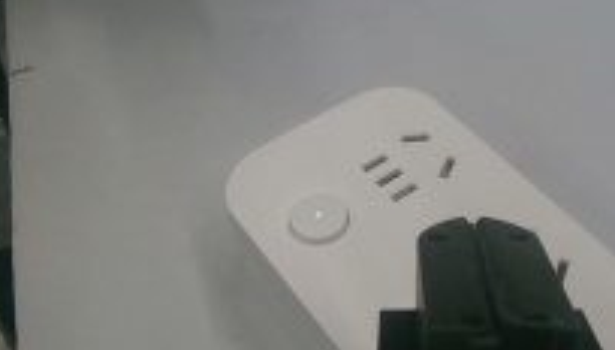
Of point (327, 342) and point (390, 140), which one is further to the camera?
point (390, 140)

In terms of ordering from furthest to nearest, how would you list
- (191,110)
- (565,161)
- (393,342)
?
(191,110), (565,161), (393,342)

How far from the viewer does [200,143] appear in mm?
238

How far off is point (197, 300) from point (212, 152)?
2.31 inches

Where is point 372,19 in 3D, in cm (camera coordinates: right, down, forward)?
(2.8, -6.3, 27.4)

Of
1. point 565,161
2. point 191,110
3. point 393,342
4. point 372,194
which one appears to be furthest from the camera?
point 191,110

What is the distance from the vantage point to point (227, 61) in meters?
0.266

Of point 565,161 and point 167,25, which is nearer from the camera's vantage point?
point 565,161

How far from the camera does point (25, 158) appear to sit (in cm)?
24.3

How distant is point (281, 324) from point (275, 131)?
0.253 ft

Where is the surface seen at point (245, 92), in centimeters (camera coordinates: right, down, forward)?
(-2.2, -3.0, 25.3)

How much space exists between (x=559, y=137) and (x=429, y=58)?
6.1 centimetres

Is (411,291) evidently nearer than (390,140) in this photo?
Yes

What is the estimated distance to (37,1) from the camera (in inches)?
11.92

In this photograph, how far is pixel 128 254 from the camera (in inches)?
8.27

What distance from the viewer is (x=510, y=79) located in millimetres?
242

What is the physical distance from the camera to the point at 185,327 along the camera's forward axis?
0.191m

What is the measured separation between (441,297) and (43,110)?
0.704 feet

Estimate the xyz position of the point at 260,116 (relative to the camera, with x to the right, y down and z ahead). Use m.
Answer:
(-0.016, -0.021, 0.244)

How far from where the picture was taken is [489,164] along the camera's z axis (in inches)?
6.94

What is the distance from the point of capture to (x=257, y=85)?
0.255 metres

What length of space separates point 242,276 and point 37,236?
0.226 ft

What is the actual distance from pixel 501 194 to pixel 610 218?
5.2 cm
